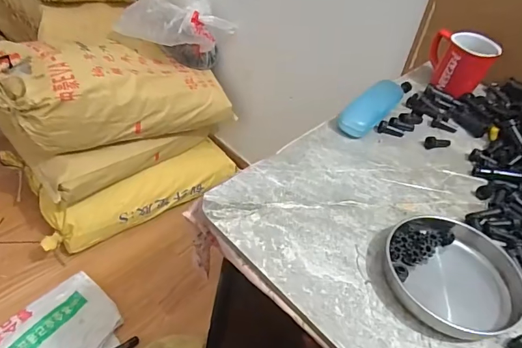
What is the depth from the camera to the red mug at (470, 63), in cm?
67.5
